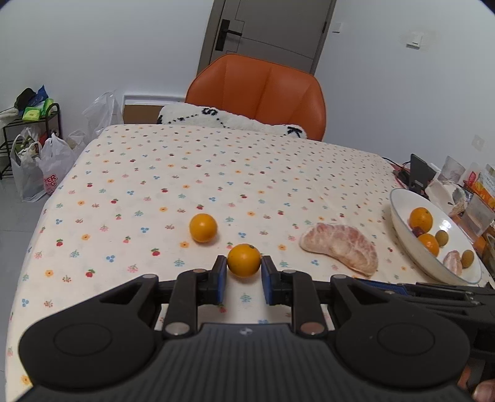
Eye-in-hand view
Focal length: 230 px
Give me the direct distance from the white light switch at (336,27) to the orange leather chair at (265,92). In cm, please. ~124.3 cm.
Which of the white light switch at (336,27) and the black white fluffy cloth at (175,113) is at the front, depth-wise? The black white fluffy cloth.
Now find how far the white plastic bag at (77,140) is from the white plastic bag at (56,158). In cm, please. ~28.4 cm.
